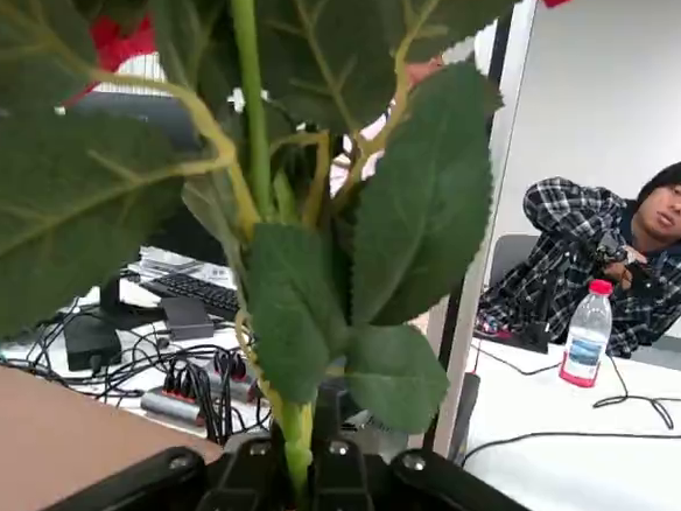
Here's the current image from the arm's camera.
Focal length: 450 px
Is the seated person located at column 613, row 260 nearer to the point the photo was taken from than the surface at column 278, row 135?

no

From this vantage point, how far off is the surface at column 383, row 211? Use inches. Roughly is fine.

3 in

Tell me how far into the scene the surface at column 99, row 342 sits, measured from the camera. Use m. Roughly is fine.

0.79 m

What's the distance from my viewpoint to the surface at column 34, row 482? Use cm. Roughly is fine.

49 cm

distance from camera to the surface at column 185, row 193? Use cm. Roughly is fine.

9 cm

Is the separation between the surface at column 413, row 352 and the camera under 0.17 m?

yes

